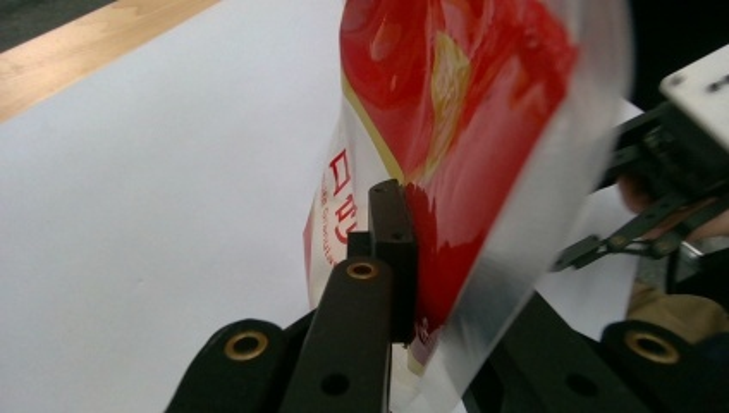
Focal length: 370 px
<question>Identify whichever of the spot at pixel (64,271) and the spot at pixel (114,169) lies farther from the camera.</question>
<answer>spot at pixel (114,169)</answer>
<question>What's the depth of the spot at pixel (246,276) in this frame (mm)? Just the number.</question>
<answer>273</answer>
<question>Can you see whether the spot at pixel (203,164) or the spot at pixel (697,203) is farther from the camera?</question>
<answer>spot at pixel (203,164)</answer>
<question>Q: distance between the spot at pixel (64,271) and the spot at pixel (114,169) (mm)? Just the number.</question>
<answer>81</answer>
<question>From this vantage point, how far off is the spot at pixel (140,267) (mm)? Just the number.</question>
<answer>257</answer>
<question>From the camera, how far is the spot at pixel (255,112) (mm)? Just the number.</question>
<answer>338</answer>
<question>Estimate how far the spot at pixel (140,267) lies from the spot at pixel (697,203) in the physical scene. (Unit: mm) Just the number.</question>
<answer>362</answer>
<question>If I drew a straight line from the spot at pixel (255,112) to the spot at pixel (203,164), how long would it be (mm)? Just the number.</question>
<answer>69</answer>
